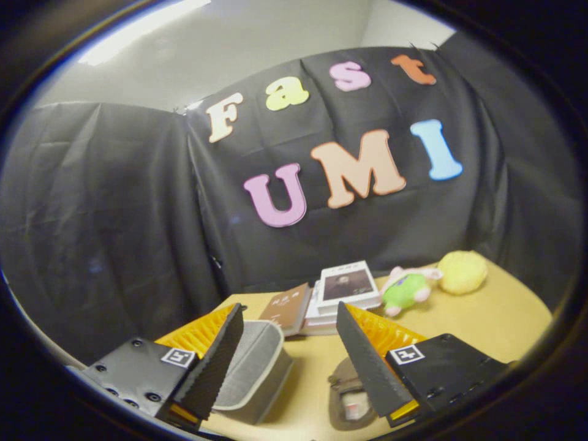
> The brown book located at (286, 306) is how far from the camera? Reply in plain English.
Approximately 57.6 cm.
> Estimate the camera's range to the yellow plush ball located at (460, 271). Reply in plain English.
About 41.9 cm from the camera.
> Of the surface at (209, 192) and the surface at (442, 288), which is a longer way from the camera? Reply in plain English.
The surface at (209, 192) sits farther back.
